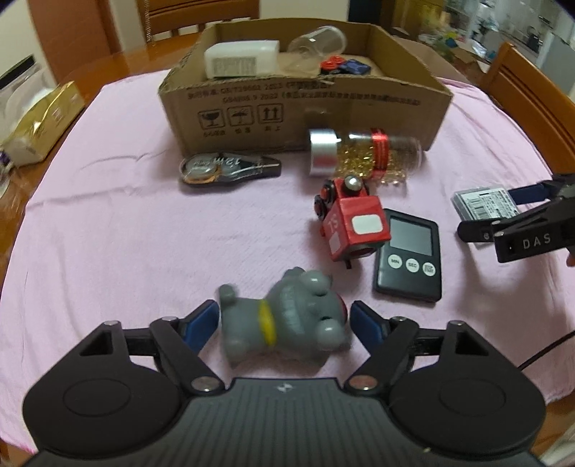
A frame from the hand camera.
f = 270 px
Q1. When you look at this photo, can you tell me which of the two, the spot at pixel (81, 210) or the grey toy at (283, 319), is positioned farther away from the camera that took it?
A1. The spot at pixel (81, 210)

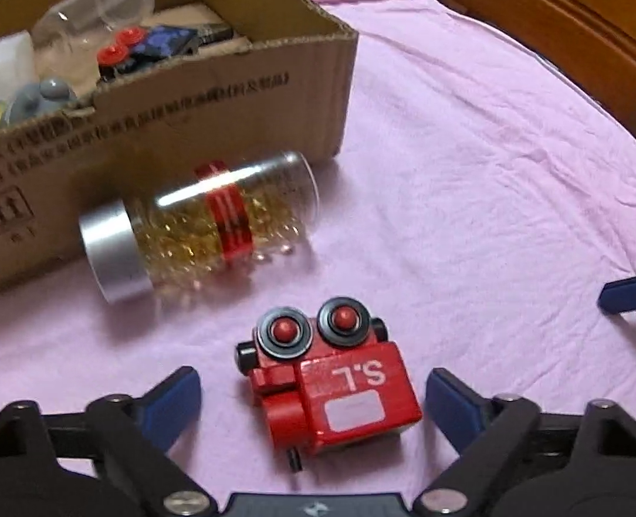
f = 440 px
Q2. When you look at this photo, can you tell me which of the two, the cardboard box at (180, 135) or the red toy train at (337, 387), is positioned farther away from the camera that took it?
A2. The cardboard box

